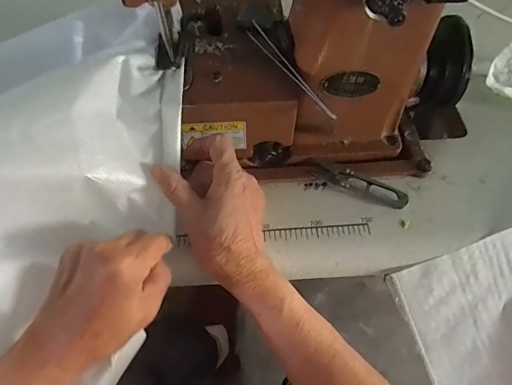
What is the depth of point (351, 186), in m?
0.40
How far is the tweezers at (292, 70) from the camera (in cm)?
35.6
